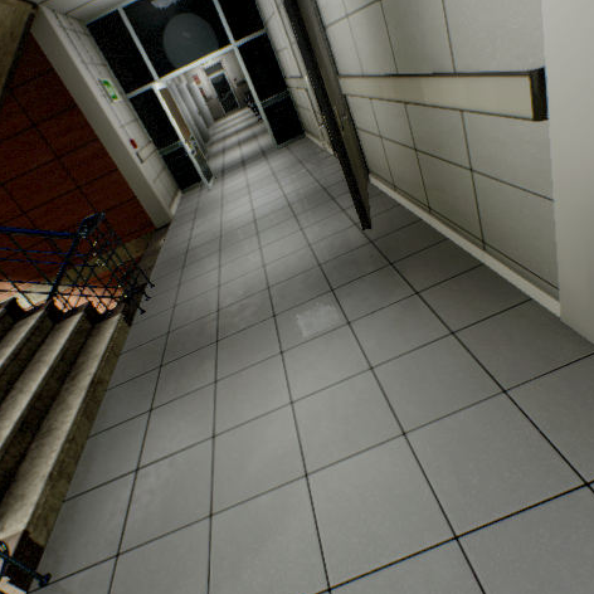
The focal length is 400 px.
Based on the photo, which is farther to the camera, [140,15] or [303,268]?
[140,15]

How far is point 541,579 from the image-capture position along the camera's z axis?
122cm

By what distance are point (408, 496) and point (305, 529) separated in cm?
46

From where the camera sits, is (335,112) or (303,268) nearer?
(335,112)

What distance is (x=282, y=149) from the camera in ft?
28.5

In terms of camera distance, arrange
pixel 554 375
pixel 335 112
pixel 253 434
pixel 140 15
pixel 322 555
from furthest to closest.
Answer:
pixel 140 15, pixel 335 112, pixel 253 434, pixel 554 375, pixel 322 555

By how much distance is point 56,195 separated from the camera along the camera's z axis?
6.76 m

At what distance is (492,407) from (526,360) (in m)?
0.32

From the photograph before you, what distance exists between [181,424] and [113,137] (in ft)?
18.2

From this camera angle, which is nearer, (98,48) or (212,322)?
(212,322)

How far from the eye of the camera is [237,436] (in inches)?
89.5

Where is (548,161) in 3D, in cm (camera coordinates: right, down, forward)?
(106, -57, 168)

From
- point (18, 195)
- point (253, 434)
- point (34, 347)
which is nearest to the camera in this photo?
point (253, 434)

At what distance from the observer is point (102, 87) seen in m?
6.83

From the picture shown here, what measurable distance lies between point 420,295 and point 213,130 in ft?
60.6

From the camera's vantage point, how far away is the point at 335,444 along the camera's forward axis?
1954mm

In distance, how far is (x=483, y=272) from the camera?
2589 mm

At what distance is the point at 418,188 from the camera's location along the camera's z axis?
336 centimetres

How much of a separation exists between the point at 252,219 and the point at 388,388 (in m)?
3.84

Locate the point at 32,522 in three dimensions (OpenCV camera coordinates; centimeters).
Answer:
(-139, 120, 213)

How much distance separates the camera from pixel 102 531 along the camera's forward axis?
2.09 meters

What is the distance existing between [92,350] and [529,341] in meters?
3.38

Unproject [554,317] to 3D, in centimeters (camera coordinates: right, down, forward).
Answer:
(134, 11, 205)
